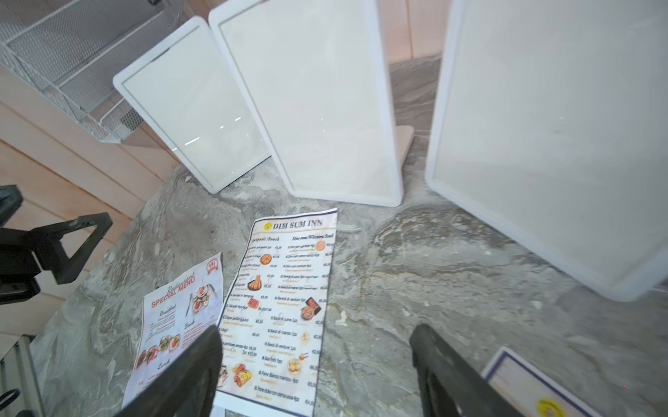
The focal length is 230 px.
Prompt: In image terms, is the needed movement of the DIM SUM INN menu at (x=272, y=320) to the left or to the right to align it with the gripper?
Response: right

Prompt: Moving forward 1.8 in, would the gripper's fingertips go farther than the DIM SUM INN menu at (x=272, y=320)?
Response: No

